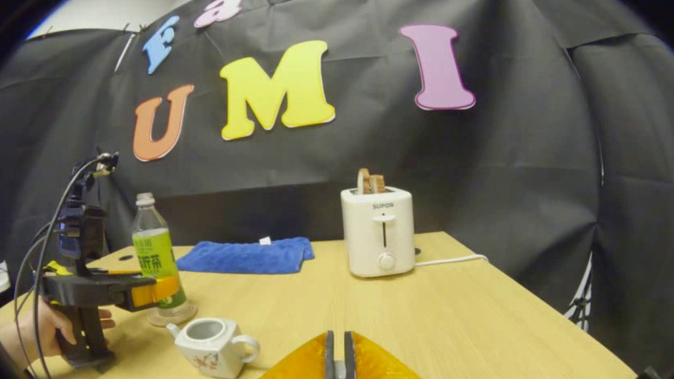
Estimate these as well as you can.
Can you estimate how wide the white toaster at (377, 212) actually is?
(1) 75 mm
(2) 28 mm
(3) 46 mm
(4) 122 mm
(4) 122 mm
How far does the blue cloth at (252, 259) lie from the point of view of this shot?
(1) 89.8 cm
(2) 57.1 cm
(2) 57.1 cm
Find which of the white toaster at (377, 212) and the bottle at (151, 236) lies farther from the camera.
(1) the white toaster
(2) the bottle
(1) the white toaster
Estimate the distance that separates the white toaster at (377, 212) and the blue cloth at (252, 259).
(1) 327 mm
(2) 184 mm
(1) 327 mm
